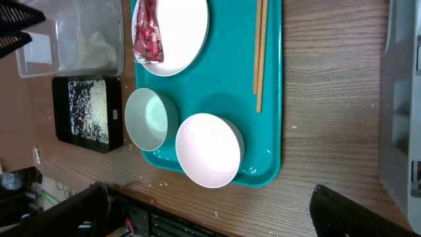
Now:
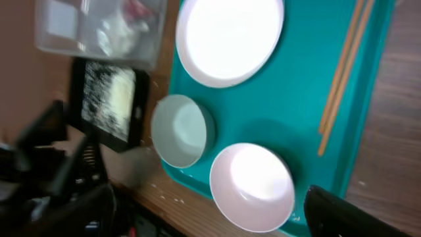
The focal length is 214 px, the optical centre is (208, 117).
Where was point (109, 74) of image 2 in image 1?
[87, 88]
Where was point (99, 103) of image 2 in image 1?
[82, 115]
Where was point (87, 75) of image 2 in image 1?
[69, 94]
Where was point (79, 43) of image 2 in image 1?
[56, 65]
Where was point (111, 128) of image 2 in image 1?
[96, 135]
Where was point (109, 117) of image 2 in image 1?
[93, 126]
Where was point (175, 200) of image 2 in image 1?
[160, 185]
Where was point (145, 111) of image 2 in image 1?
[121, 112]
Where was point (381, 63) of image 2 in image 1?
[286, 26]
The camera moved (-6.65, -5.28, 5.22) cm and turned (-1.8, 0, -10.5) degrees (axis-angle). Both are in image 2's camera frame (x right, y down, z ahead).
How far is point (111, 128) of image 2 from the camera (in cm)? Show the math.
Match in image 1: (96, 135)
Lens distortion: small
With the camera's turn undone = (96, 135) rotated by (1.8, 0, 10.5) degrees = (95, 108)
Parallax in y = 108 - 128 = -20 px
Pixels from centre = 108 - 117 = -9 px
Depth = (focal length × move down - pixels from centre × move ahead) / parallax = (214 × (-5.28) - (-9) × 5.22) / (-20) = (-1129.92 - (-46.98)) / (-20) = -1082.94 / (-20) = 54.1 cm
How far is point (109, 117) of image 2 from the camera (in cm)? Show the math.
Match in image 1: (93, 126)
Lens distortion: small
With the camera's turn undone = (93, 126) rotated by (1.8, 0, 10.5) degrees = (94, 98)
Parallax in y = 98 - 117 = -19 px
Pixels from centre = 98 - 117 = -19 px
Depth = (focal length × move down - pixels from centre × move ahead) / parallax = (214 × (-5.28) - (-19) × 5.22) / (-19) = (-1129.92 - (-99.18)) / (-19) = -1030.74 / (-19) = 54.2 cm
